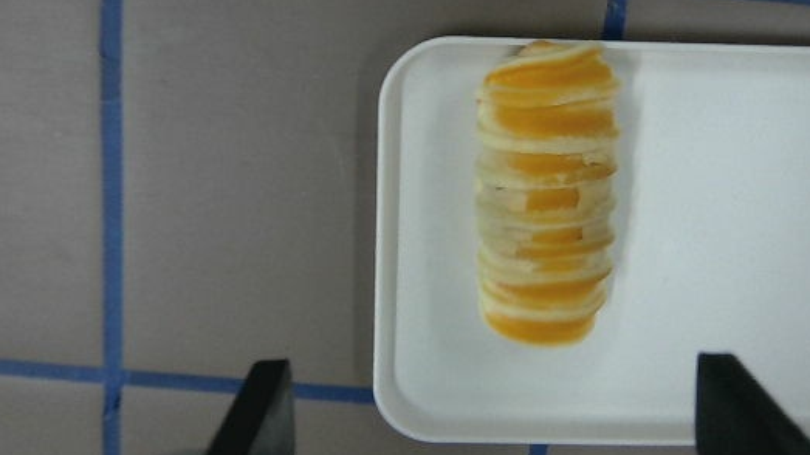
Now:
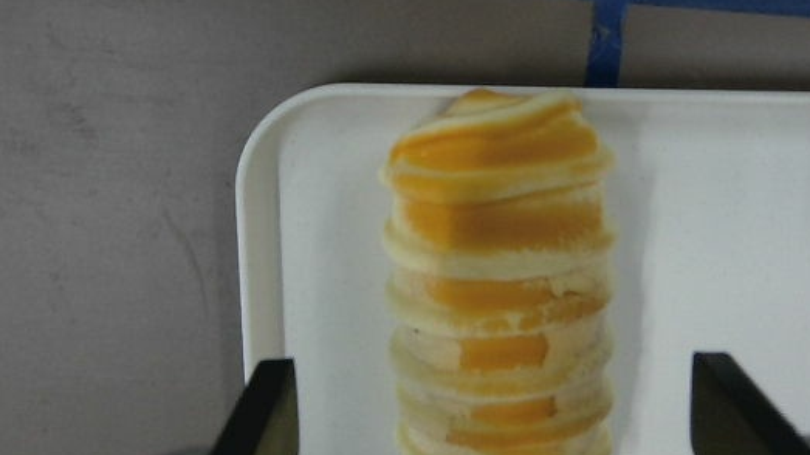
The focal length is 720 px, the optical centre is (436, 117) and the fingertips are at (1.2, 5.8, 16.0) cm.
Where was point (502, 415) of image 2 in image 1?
[550, 238]
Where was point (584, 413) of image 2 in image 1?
[598, 240]
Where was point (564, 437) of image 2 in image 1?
[587, 252]
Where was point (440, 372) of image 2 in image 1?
[513, 212]
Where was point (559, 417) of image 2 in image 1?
[584, 240]
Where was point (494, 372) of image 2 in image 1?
[547, 211]
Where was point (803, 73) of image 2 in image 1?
[738, 32]
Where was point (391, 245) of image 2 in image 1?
[483, 135]
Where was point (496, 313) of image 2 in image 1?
[550, 174]
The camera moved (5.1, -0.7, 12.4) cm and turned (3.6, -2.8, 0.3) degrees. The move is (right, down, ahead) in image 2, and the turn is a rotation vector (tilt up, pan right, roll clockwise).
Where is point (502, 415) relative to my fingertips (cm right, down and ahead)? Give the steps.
Same point in image 1: (550, 238)
Lens distortion: small
Without the rotation = (550, 238) rotated by (-3.6, 2.8, -0.3) degrees = (589, 286)
Parallax in y = 286 − 415 = -129 px
Pixels from centre = 286 − 117 = 169 px
Depth = (focal length × move down − pixels from centre × move ahead) ÷ parallax = (720 × (-0.7) − 169 × 12.4) ÷ (-129) = (-504 − 2095.6) ÷ (-129) = -2599.6 ÷ (-129) = 20.2 cm
Right of the camera = (x − centre x) × depth ÷ focal length = (502 − 436) × 20.2 ÷ 720 = 1.9 cm
Down from the camera = (y − centre y) × depth ÷ focal length = (415 − 117) × 20.2 ÷ 720 = 8.4 cm
From the fingertips = (right, down, depth) − fingertips = (1.9, 8.4, 20.2) − (1.2, 5.8, 16.0) = (0.7, 2.6, 4.2) cm
Would closing now pinch that exact spot? no
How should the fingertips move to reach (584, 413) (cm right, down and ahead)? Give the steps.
Same point in image 1: (598, 240)
Lens distortion: small
Without the rotation = (598, 240) rotated by (-3.6, 2.8, -0.3) degrees = (639, 288)
Parallax in y = 288 − 413 = -125 px
Pixels from centre = 288 − 117 = 171 px
Depth = (focal length × move down − pixels from centre × move ahead) ÷ parallax = (720 × (-0.7) − 171 × 12.4) ÷ (-125) = (-504 − 2120.4) ÷ (-125) = -2624.4 ÷ (-125) = 21.0 cm
Right of the camera = (x − centre x) × depth ÷ focal length = (584 − 436) × 21.0 ÷ 720 = 4.3 cm
Down from the camera = (y − centre y) × depth ÷ focal length = (413 − 117) × 21.0 ÷ 720 = 8.6 cm
From the fingertips = (right, down, depth) − fingertips = (4.3, 8.6, 21.0) − (1.2, 5.8, 16.0) = (3.1, 2.8, 5.0) cm
Would closing now pinch that exact spot? no
